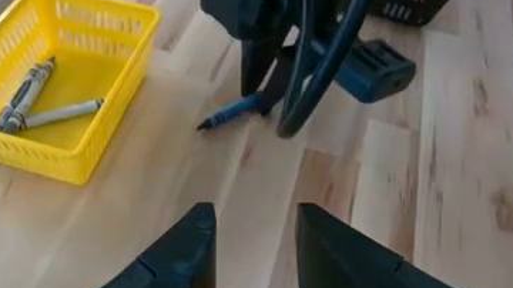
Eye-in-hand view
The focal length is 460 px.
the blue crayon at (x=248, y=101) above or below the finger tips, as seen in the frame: Above.
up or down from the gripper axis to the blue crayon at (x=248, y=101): Down.
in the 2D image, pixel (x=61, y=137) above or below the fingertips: Above.
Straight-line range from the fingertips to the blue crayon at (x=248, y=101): 27 centimeters.
